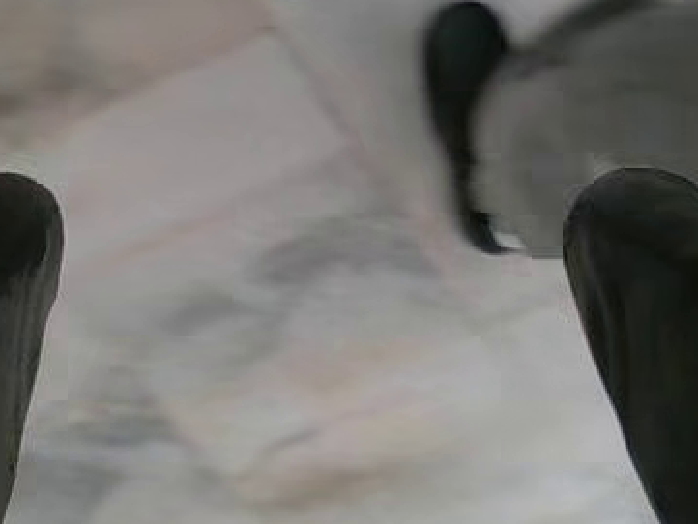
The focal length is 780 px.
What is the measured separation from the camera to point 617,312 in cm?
9.2

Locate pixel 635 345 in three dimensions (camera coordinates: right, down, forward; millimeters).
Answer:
(30, 9, 88)

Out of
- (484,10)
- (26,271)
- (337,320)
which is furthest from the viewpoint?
(337,320)

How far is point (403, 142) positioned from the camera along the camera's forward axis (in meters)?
0.582

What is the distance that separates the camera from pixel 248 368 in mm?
643

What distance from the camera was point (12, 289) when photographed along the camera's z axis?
2.94 inches

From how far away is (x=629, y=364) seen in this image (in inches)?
3.55

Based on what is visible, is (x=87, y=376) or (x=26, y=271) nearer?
(x=26, y=271)

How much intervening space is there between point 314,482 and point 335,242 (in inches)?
8.36

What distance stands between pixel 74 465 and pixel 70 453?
0.012 meters

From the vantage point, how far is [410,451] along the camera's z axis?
2.185 feet

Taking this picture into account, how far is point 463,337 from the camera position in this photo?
0.634m

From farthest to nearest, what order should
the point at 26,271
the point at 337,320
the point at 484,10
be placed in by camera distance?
1. the point at 337,320
2. the point at 484,10
3. the point at 26,271

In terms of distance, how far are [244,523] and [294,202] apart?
0.293m

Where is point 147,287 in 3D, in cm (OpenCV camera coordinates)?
(-16.2, 2.1, 62.0)

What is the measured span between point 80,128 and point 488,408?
1.285 feet

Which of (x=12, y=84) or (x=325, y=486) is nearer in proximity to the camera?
(x=12, y=84)

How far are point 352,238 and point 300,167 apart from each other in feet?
0.227

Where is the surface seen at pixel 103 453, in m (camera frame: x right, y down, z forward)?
(-0.213, 0.167, 0.672)

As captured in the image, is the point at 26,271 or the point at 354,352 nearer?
the point at 26,271

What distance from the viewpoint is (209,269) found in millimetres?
615

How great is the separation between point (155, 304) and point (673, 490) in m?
0.573

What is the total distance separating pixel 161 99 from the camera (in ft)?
1.866
